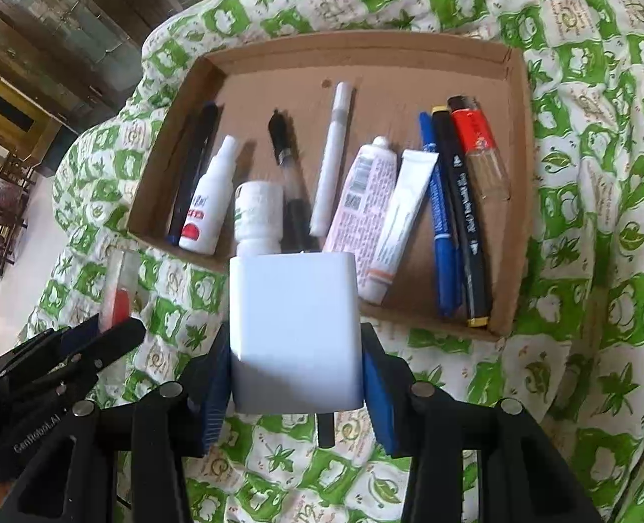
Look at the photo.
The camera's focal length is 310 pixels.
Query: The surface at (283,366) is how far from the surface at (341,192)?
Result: 143 millimeters
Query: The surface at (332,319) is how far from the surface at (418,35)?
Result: 220 millimeters
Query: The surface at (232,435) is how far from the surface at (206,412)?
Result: 165 millimeters
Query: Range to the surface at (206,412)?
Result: Roughly 72 millimeters.
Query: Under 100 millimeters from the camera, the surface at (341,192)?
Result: no
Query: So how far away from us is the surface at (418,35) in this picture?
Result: Maybe 180 millimeters.
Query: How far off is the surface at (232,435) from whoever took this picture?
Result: Estimated at 202 millimeters.
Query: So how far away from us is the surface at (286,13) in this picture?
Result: About 189 millimeters.
